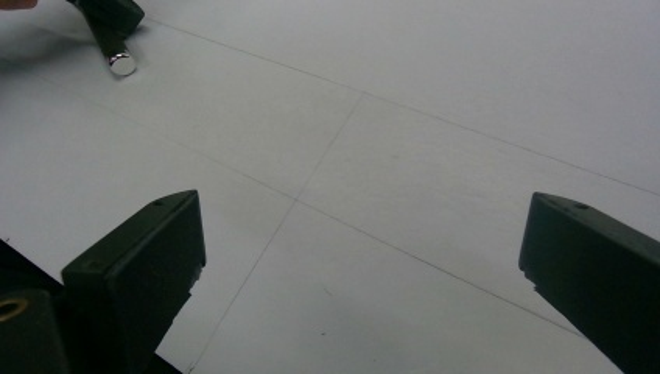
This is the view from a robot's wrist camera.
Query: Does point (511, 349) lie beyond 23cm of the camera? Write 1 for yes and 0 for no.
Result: 0
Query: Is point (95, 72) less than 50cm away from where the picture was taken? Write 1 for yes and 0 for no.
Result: 1
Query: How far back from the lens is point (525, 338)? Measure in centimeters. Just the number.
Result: 16.4
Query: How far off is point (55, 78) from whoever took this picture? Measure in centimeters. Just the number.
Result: 27.7
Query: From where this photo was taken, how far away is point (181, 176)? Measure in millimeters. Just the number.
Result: 224
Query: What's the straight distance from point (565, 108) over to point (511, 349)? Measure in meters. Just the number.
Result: 0.157
